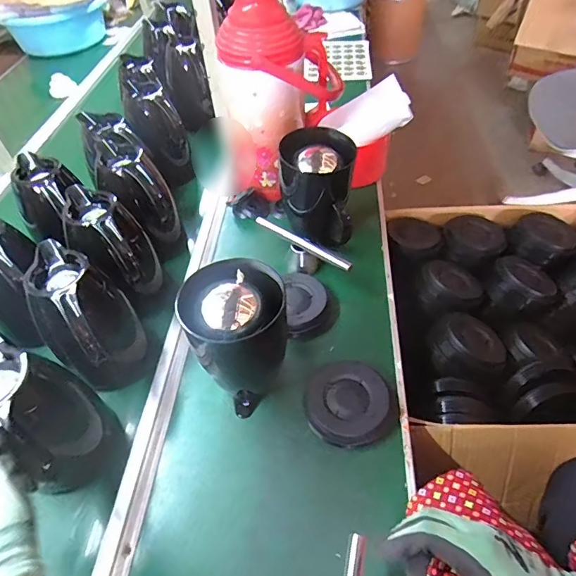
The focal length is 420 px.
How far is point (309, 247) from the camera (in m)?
0.73
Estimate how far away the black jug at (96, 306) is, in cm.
58.7
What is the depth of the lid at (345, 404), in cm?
58.1
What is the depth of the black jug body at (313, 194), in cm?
75.4
